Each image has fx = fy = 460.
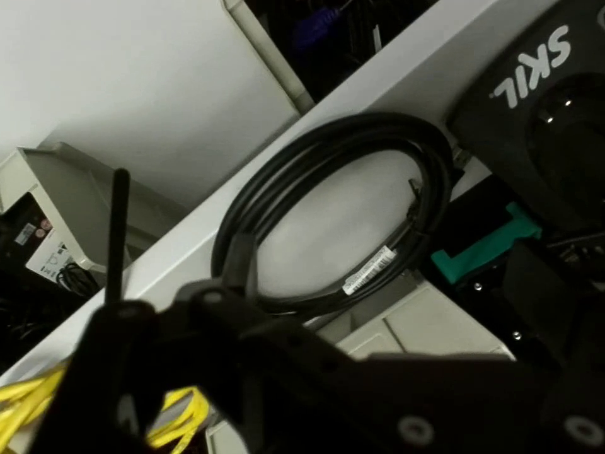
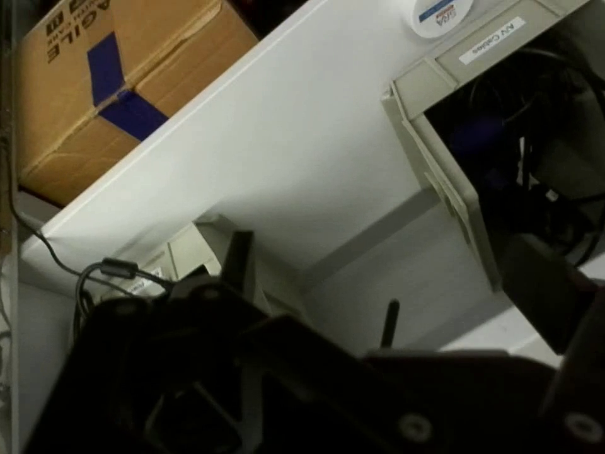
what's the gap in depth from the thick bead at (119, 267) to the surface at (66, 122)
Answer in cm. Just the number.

9.0

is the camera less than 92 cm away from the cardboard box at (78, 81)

Yes

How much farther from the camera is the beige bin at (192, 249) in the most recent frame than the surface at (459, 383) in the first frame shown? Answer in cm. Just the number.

39.0

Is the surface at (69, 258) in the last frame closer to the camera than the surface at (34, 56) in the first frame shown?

No

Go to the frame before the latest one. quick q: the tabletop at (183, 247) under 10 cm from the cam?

No

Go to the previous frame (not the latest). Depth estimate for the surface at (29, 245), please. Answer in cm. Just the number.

42.3

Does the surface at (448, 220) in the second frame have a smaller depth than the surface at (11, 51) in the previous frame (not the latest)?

No

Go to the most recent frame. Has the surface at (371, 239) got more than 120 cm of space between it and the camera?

No

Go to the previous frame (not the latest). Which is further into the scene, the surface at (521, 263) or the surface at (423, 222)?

surface at (423, 222)

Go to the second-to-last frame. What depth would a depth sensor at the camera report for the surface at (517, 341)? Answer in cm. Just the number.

27.4

